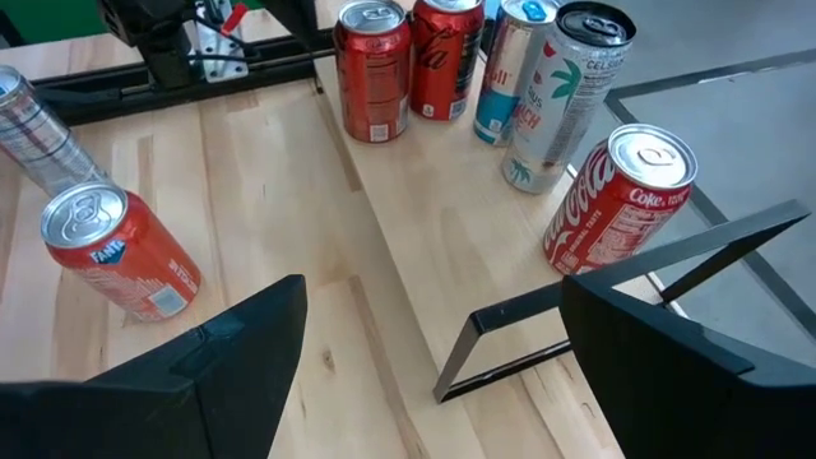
1. If this photo were flipped left-to-right, would the blue Red Bull can at pixel (517, 21) appear to the right or left of the red cola can at pixel (372, 31)?
left
2. If the blue Red Bull can at pixel (517, 21) tows the red cola can at pixel (372, 31) behind it, which way is the pair heading in the image, left or right?
right
